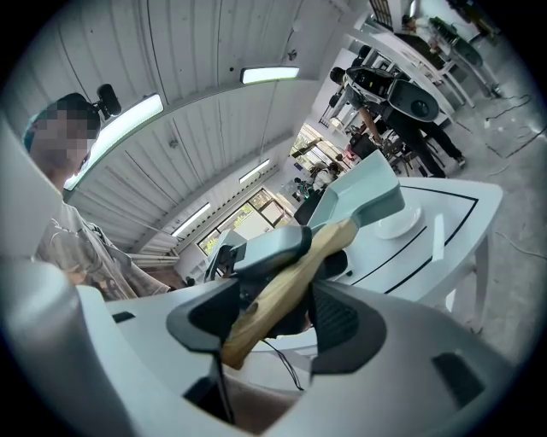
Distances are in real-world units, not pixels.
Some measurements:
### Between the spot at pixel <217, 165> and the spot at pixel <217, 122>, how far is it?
Roughly 100.9 cm.

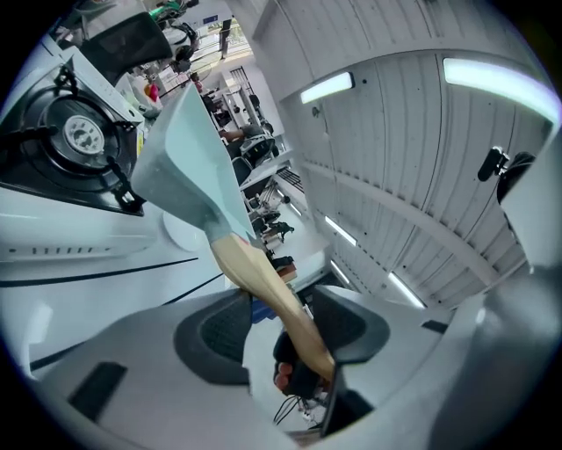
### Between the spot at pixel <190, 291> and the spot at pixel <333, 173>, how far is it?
Roughly 322.5 cm.

